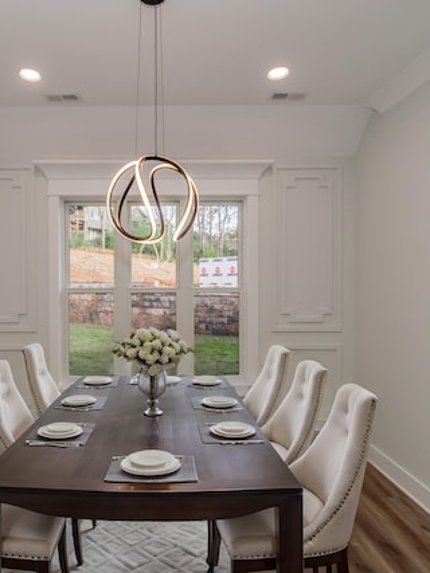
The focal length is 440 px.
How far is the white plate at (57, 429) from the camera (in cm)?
198.3
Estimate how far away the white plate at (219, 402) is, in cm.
246.0
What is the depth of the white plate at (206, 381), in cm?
300.4
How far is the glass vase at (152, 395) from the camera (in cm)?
232.4
